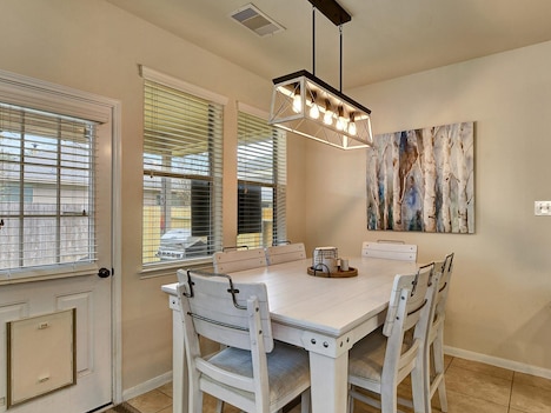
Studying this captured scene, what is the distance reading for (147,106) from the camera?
255 cm

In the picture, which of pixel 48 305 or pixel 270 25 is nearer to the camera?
pixel 48 305

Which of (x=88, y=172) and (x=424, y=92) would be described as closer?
(x=88, y=172)

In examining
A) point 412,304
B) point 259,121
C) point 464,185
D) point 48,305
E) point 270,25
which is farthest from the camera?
point 259,121

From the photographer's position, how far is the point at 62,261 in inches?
82.1

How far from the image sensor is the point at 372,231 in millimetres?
3614

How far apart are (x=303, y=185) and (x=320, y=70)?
1372 mm

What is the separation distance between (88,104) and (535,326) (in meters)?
3.78

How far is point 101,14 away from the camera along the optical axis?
89.1 inches

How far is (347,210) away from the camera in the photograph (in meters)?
3.83

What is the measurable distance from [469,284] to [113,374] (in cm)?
301

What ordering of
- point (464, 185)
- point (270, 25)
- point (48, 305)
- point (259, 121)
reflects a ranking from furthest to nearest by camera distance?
point (259, 121), point (464, 185), point (270, 25), point (48, 305)

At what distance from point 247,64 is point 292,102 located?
1465mm

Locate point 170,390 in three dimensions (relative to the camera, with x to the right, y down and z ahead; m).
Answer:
(-0.80, 1.39, 2.55)

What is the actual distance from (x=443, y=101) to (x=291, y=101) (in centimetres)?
194

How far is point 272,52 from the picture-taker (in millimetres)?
2994

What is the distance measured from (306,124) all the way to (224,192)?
137 centimetres

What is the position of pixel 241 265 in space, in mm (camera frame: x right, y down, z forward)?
(-243, 426, 2435)

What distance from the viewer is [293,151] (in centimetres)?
398

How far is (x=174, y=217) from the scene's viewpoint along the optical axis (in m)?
2.74

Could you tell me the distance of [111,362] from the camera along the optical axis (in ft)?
7.58

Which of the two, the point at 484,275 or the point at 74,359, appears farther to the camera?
the point at 484,275

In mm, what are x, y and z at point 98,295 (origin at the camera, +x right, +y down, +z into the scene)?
(-1180, 595, 2243)
